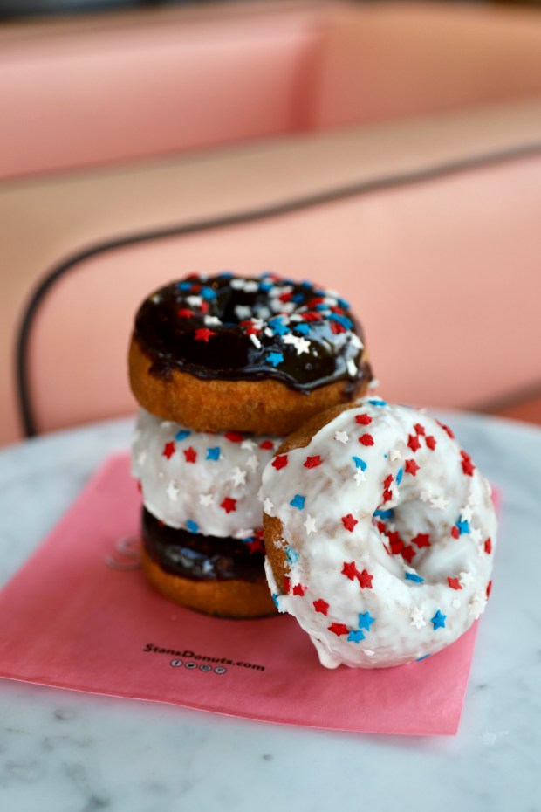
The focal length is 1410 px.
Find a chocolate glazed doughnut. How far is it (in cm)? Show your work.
Pixel: (244, 354)
Edge pixels: (129, 354), (365, 354)
Size in pixels = 365 − 129 = 236 px
Real size ≈ 8.5 cm
Distance = focal length × real size / size in pixels = 1410 × 8.5 / 236 = 50.8 cm
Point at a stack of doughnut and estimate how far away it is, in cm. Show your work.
Pixel: (229, 420)
Edge pixels: (181, 603), (268, 273)
Size in pixels = √((268 − 181)² + (603 − 273)²) = 341 px
Real size ≈ 12.5 cm
Distance = focal length × real size / size in pixels = 1410 × 12.5 / 341 = 51.7 cm
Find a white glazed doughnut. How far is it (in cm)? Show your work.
Pixel: (378, 536)
Edge pixels: (362, 400), (393, 664)
Size in pixels = √((393 − 362)² + (664 − 400)²) = 266 px
Real size ≈ 9.1 cm
Distance = focal length × real size / size in pixels = 1410 × 9.1 / 266 = 48.2 cm
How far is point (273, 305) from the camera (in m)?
0.550
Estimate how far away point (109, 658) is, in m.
0.507
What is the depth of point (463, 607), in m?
0.490
